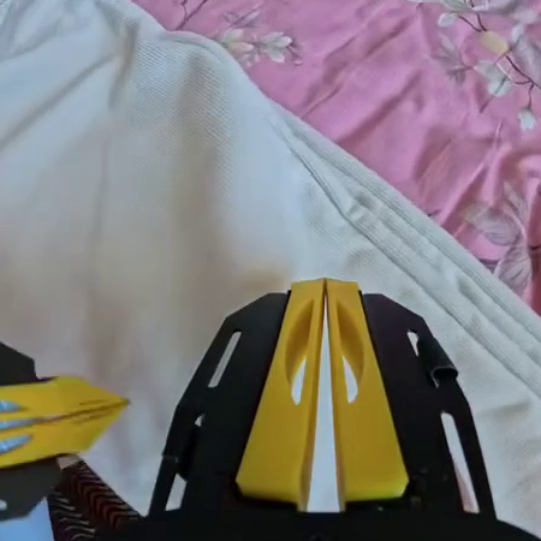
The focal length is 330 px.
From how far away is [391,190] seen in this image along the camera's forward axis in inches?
11.52

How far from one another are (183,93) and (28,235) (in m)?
0.212

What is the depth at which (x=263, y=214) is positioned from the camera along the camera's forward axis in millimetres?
292

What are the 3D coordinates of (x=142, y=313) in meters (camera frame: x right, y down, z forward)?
(-0.117, 0.037, 0.296)

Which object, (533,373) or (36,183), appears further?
(36,183)

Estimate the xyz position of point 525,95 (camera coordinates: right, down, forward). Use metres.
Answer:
(0.319, -0.233, 0.316)

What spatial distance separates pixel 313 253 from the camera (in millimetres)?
290

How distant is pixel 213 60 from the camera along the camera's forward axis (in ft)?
0.961

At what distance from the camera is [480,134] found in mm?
314

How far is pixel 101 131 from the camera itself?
0.316 m

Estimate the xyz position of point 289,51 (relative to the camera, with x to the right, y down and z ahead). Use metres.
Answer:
(0.014, -0.254, 0.344)

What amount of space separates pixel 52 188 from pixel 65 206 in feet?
0.094

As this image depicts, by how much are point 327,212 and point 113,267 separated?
0.205m

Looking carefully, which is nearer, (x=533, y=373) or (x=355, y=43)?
(x=533, y=373)

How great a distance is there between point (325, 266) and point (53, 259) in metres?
0.266

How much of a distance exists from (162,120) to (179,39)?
97 millimetres

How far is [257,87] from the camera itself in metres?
0.334

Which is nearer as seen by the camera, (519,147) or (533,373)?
(533,373)

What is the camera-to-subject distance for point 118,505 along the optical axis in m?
0.542

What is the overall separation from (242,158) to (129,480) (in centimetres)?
32.3

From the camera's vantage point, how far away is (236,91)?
0.291 meters
